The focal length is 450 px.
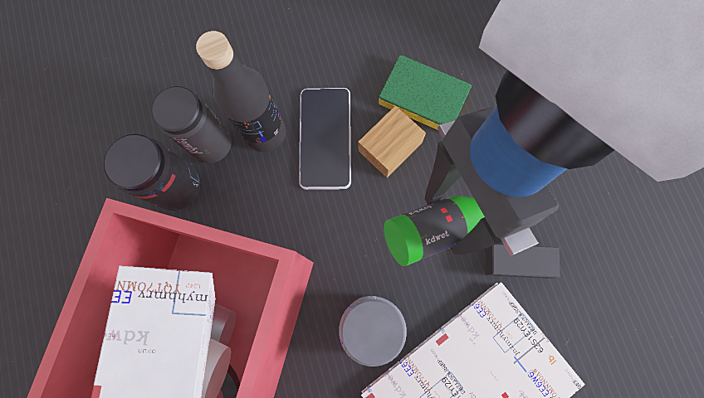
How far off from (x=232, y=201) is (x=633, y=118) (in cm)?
52.3

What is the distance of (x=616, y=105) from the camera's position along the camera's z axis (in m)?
0.188

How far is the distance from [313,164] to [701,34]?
1.632ft

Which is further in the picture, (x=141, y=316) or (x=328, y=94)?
(x=328, y=94)

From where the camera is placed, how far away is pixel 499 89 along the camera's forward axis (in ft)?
0.865

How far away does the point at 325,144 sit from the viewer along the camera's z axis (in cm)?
63.0

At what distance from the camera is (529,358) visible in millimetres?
554

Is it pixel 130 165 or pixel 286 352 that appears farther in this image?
pixel 286 352

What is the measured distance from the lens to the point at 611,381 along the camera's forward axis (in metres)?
0.565

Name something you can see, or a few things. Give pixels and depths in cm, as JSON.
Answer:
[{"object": "bottle", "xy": [431, 228], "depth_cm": 40.7}, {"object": "jar", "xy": [191, 124], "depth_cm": 51.5}]

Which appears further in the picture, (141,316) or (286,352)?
(286,352)

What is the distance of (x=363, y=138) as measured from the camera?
0.597 meters

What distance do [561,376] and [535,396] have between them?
40 millimetres

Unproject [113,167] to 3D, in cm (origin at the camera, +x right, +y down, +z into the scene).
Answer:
(-26.9, -3.6, 50.6)

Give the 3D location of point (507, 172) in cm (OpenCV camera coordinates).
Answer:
(9.9, -1.7, 28.6)

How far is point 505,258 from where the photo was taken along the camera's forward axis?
56.5 cm

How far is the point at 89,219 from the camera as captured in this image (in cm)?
62.5

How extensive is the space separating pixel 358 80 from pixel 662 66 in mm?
515
